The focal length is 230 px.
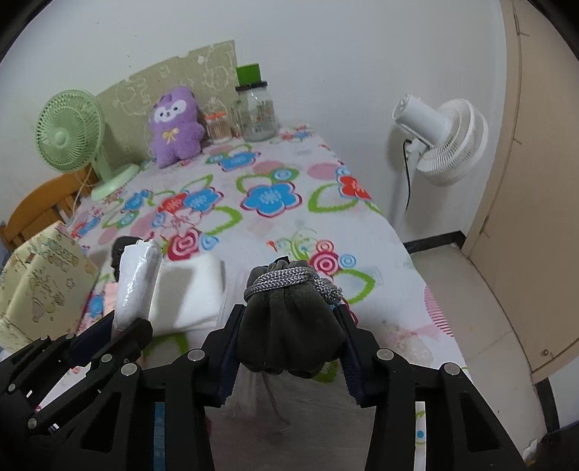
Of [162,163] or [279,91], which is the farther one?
[279,91]

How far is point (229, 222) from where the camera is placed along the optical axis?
275 mm

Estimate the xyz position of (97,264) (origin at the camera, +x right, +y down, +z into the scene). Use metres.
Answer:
(-0.289, 0.037, 0.256)

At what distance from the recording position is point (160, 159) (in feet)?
1.580

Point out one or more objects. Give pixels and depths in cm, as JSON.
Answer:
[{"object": "folded white towel", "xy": [190, 292], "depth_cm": 17.7}, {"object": "grey drawstring pouch", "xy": [288, 325], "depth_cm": 9.1}]

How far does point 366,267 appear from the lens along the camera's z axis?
19.9 cm

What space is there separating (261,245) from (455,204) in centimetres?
109.9

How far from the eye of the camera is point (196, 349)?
7.6cm

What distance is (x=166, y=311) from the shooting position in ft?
0.551

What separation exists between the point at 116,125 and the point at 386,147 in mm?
880

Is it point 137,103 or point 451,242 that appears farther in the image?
point 451,242

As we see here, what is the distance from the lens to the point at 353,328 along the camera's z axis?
9.1cm

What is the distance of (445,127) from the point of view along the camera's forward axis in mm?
470

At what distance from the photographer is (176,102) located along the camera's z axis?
466 millimetres

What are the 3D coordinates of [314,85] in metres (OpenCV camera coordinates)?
(0.069, -0.428, 0.554)

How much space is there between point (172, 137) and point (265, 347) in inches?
21.30

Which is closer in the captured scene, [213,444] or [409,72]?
[213,444]

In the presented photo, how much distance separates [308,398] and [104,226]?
44.2 cm
